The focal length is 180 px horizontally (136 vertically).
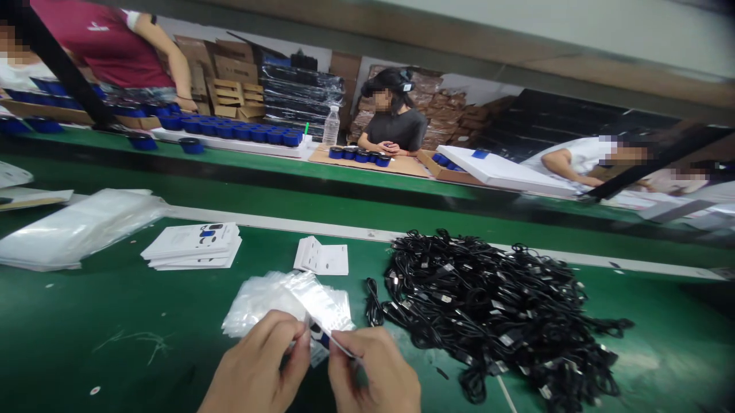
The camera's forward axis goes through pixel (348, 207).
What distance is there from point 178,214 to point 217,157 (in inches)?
15.39

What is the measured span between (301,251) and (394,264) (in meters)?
0.17

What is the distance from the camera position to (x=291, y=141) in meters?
0.69

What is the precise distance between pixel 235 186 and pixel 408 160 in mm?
790

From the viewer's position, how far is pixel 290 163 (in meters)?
0.69

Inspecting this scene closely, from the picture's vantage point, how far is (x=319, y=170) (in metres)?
0.66

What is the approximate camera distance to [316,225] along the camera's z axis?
1.352ft

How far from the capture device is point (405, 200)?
0.74 meters

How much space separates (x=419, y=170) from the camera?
824 millimetres

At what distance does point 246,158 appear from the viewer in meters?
0.68

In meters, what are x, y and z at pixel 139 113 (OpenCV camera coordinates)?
(-0.789, -0.471, 0.679)

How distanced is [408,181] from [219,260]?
2.186ft

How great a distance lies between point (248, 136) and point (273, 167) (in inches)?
8.82

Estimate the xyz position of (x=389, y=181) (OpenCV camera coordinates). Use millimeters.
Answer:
(161, -125, 680)

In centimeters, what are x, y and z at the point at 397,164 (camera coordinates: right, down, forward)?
(23.3, -25.9, 83.8)

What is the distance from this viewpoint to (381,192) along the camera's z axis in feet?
2.42

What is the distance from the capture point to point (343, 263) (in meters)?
0.34

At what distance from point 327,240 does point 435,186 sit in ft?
1.80

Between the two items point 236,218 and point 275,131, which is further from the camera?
point 275,131

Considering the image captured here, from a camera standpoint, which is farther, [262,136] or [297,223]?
[262,136]
